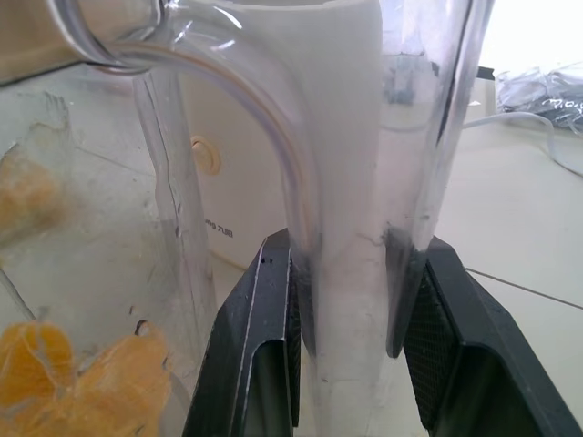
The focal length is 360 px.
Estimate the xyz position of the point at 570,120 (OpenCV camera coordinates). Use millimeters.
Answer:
(325, -111, 412)

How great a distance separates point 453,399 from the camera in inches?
2.45

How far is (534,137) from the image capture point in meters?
0.390

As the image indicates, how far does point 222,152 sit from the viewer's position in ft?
0.503

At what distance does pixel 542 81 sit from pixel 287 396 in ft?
1.683

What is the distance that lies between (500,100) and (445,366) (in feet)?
1.534

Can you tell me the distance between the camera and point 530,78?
43.6 centimetres

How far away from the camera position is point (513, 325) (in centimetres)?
6.2

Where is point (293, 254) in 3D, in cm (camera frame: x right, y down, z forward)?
(0.1, 0.8, 7.5)

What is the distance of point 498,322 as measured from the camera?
0.205 ft

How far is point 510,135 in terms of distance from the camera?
15.50 inches

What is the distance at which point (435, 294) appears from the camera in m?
0.065

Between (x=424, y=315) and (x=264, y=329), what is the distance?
0.030m

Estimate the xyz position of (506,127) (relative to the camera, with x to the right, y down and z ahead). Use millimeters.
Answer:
(247, -103, 407)

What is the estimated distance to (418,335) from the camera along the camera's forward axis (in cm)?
6.9

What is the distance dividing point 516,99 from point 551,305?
0.992ft

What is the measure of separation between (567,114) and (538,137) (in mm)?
62

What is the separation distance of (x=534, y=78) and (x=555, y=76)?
0.022 metres
